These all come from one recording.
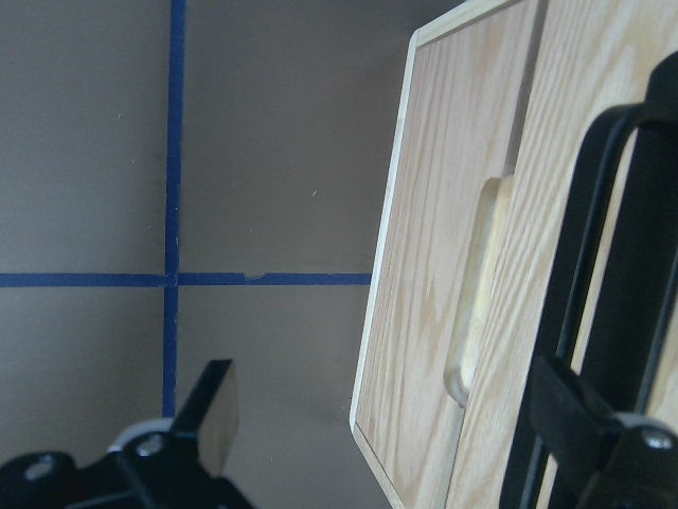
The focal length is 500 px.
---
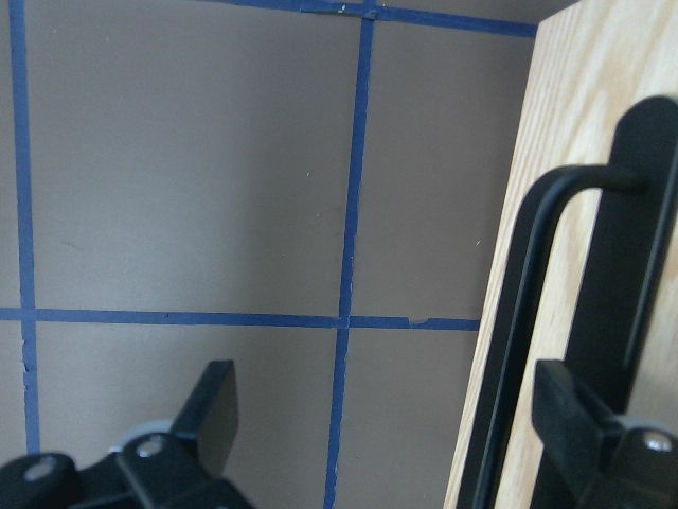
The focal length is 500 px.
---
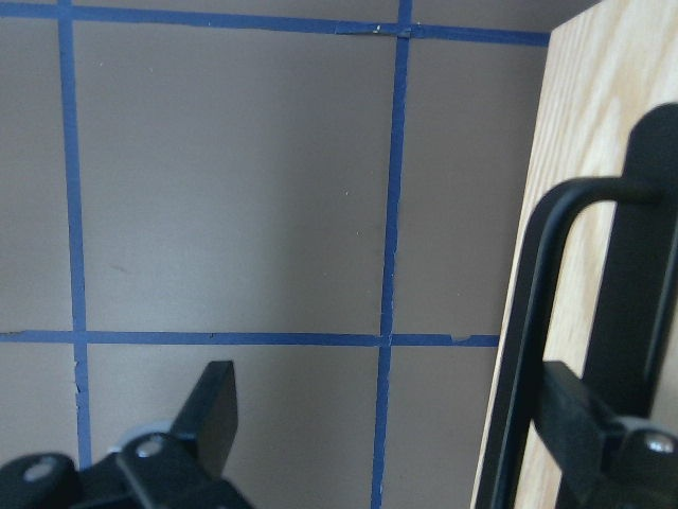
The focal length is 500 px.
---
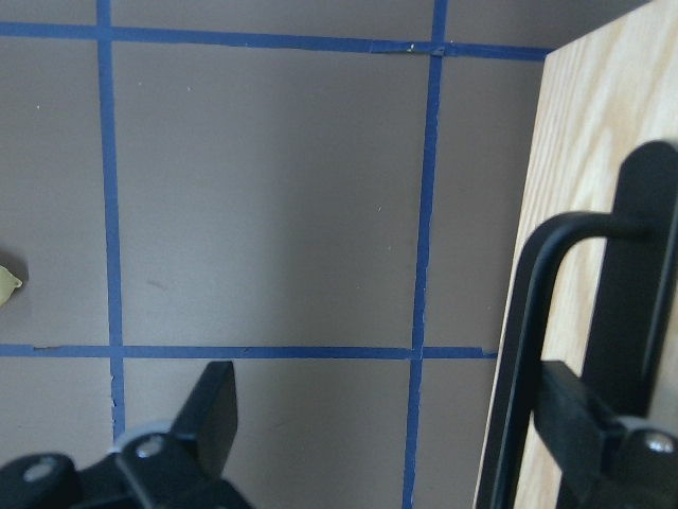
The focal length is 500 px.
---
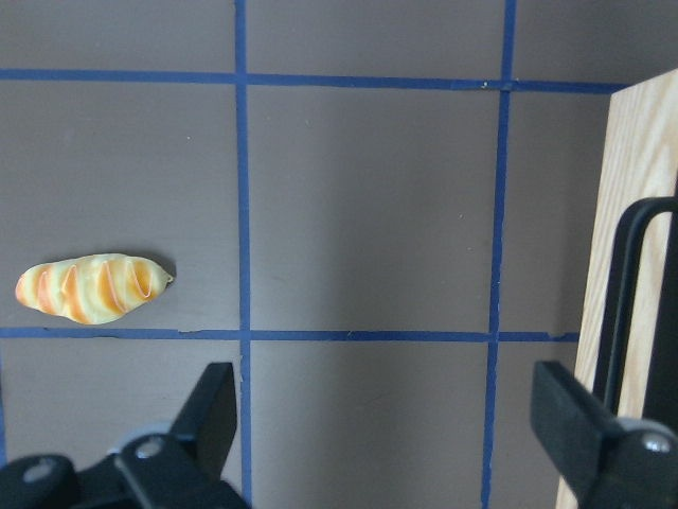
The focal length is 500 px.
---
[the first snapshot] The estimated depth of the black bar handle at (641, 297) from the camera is 16 centimeters.
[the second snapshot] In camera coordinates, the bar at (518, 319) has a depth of 14 centimeters.
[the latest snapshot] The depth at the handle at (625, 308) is 24 centimeters.
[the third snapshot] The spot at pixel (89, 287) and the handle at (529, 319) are 34 centimeters apart.
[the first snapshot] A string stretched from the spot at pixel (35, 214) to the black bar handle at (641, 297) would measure 36 centimeters.
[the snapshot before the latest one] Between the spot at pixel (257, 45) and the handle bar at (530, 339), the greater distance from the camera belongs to the spot at pixel (257, 45).
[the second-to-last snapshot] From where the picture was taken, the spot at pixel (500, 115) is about 37 centimeters away.
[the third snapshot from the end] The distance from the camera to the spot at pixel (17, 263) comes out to 37 centimeters.
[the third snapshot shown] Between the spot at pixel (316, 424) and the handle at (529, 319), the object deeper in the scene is the spot at pixel (316, 424).
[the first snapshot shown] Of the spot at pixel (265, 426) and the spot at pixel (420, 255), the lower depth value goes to the spot at pixel (420, 255).
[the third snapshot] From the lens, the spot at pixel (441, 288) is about 39 centimeters away.
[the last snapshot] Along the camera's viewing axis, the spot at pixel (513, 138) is 45 centimeters out.
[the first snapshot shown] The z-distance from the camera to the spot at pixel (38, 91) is 32 centimeters.
